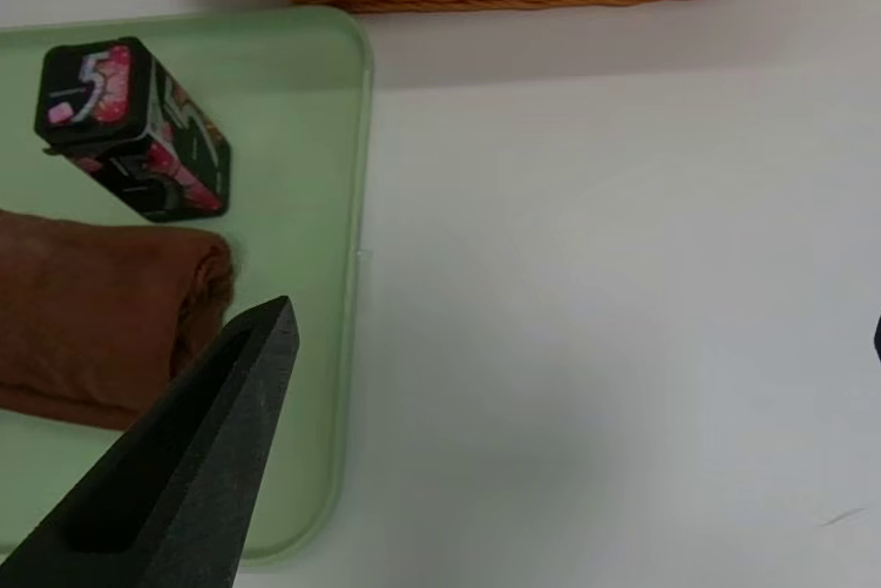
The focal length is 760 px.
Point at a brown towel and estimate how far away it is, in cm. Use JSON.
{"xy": [56, 311], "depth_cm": 28.4}
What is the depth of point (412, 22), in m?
0.382
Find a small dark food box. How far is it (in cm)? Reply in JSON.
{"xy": [123, 123], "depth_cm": 28.1}
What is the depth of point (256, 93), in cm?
37.2
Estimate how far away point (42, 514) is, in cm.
32.7
